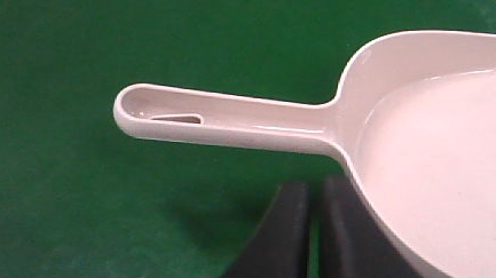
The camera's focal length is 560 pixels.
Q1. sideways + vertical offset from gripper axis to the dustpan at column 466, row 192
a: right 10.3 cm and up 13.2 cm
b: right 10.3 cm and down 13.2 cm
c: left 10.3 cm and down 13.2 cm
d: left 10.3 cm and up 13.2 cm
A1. b: right 10.3 cm and down 13.2 cm

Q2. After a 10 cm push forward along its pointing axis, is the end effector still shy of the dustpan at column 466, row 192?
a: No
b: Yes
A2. b: Yes

